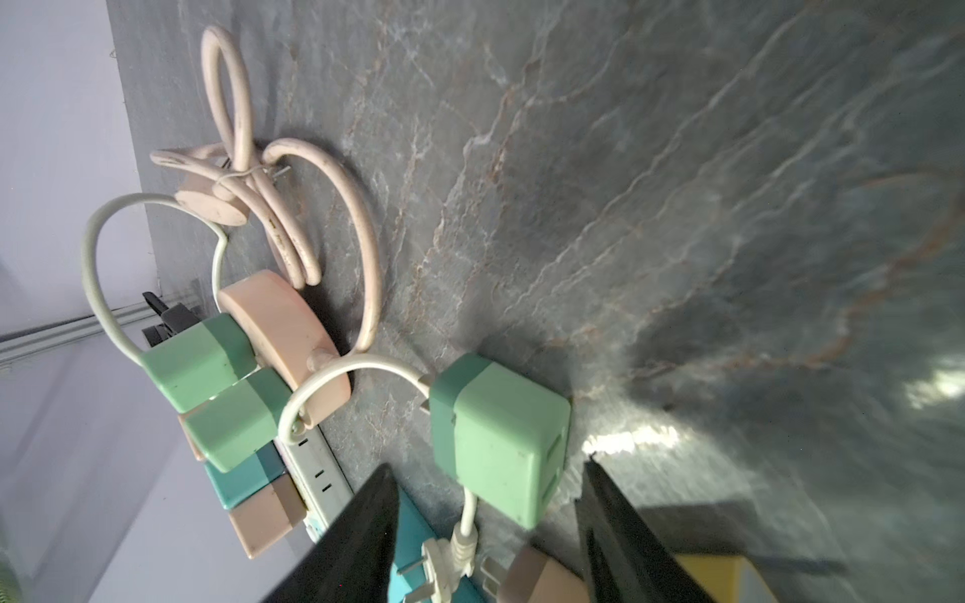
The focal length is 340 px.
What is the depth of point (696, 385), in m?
0.090
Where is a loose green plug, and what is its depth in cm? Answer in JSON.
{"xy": [501, 437], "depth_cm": 10.5}
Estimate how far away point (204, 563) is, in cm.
66.0
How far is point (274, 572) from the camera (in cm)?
71.4
